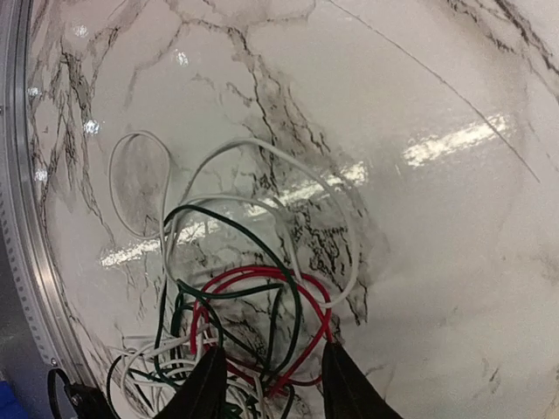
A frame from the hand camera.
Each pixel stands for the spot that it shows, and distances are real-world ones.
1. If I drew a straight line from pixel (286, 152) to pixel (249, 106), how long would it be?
about 1.0 inches
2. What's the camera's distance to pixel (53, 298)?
about 7.7 inches
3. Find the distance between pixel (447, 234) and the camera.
about 3.7 inches
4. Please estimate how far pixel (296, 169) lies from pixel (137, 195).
about 3.3 inches
